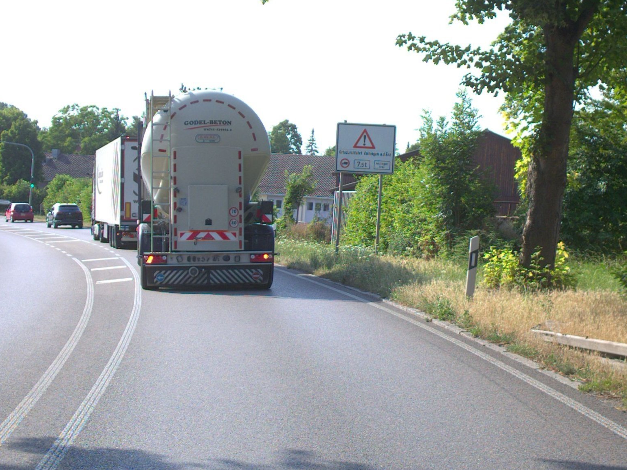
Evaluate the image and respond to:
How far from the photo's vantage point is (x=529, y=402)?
37.5 ft

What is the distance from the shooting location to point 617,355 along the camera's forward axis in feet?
43.8

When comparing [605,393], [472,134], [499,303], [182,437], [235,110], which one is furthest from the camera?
[472,134]

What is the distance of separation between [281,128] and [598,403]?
1593cm

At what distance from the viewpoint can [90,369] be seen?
13.3 meters

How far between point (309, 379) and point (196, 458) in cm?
374

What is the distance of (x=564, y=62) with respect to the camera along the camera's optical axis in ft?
67.6

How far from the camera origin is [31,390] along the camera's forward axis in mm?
11733

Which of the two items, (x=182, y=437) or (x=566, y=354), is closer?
(x=182, y=437)

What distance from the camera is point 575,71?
20.6 m

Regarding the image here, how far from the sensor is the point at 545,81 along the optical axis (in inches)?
816

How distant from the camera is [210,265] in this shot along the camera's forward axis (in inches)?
1013

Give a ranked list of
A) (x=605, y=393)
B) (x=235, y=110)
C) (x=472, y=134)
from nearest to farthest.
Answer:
1. (x=605, y=393)
2. (x=235, y=110)
3. (x=472, y=134)

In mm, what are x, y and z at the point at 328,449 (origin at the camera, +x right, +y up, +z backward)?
(100, -1370, -8966)

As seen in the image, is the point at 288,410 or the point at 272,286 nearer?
the point at 288,410

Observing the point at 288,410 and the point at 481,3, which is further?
the point at 481,3

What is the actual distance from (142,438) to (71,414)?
1.21m

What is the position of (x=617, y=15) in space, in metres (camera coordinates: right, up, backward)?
(4.50, 3.23, -20.70)

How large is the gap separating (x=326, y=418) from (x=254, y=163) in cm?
1605

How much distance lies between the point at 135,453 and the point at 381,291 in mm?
16858

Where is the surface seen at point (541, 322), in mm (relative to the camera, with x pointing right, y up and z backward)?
(2691, -1027, -16503)

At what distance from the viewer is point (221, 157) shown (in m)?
25.9

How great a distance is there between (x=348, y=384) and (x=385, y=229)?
97.8ft
